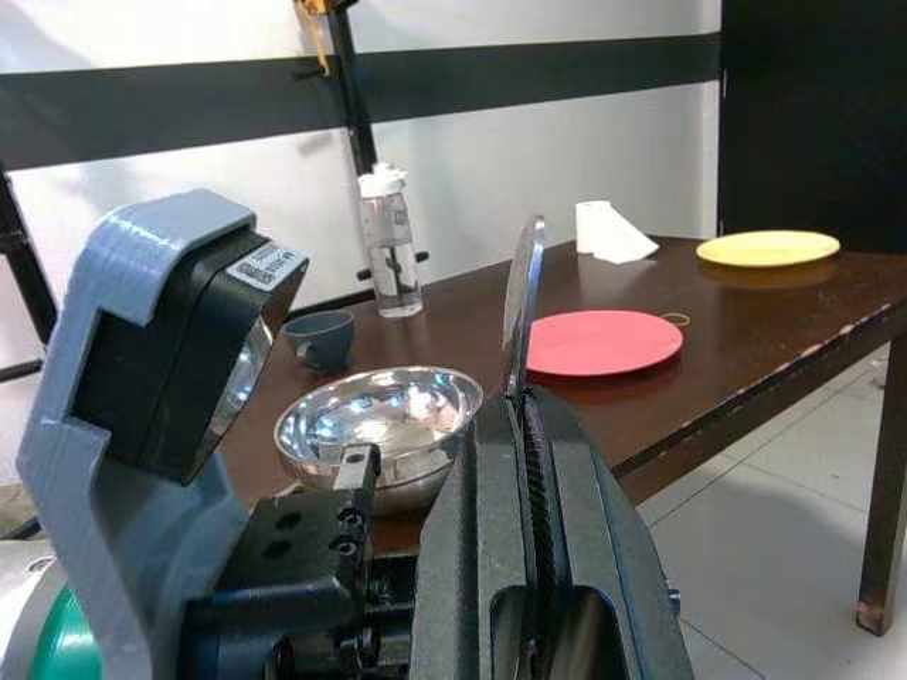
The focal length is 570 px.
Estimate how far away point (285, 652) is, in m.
0.136
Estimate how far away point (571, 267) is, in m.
0.989
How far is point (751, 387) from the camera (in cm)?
54.3
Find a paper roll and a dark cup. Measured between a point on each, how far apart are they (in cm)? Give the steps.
Paper roll: pixel (607, 230), depth ≈ 102.9 cm
Dark cup: pixel (319, 340), depth ≈ 69.0 cm
Offset in the image plane ≈ 48.0 cm
Depth offset = 102.9 - 69.0 = 33.9 cm
Total distance = sqrt(offset in the image plane^2 + depth offset^2) = sqrt(48.0^2 + 33.9^2) = 58.8 cm
